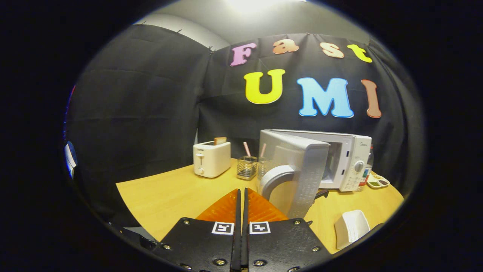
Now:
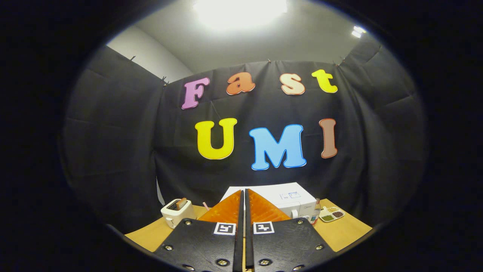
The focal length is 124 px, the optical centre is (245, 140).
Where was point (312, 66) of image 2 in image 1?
[346, 41]
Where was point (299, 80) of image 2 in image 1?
[337, 48]
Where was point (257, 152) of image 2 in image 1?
[305, 98]
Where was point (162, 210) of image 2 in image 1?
[195, 145]
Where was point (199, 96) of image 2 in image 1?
[247, 55]
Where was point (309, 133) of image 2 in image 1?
[354, 88]
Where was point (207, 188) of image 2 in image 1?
[249, 136]
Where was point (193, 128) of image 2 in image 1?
[242, 78]
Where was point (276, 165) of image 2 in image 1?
[324, 113]
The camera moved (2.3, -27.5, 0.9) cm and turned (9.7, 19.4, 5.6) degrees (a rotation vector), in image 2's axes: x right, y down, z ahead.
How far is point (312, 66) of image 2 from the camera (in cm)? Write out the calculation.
In image 1: (346, 41)
Lens distortion: too large to triangulate
Estimated depth ≈ 79.5 cm
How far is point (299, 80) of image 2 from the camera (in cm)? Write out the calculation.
In image 1: (337, 48)
Lens distortion: too large to triangulate
Estimated depth ≈ 79.7 cm
